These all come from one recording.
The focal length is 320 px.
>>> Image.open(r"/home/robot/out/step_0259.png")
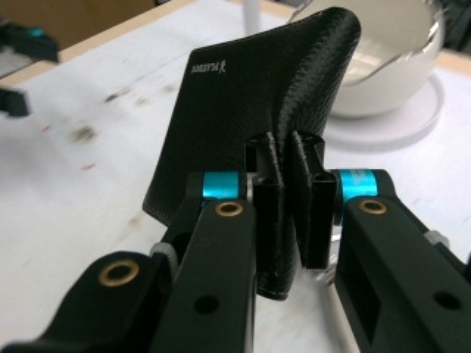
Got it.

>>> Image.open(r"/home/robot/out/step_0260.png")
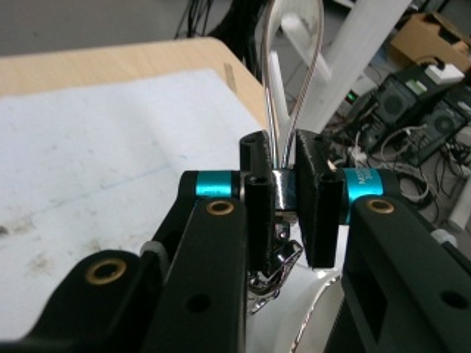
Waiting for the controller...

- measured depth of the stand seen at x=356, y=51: 143 mm
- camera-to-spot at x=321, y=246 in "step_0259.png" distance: 91 mm
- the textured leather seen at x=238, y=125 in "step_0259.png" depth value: 136 mm
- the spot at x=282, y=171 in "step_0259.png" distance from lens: 109 mm
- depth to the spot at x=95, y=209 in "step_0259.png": 290 mm
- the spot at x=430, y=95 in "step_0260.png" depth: 1283 mm
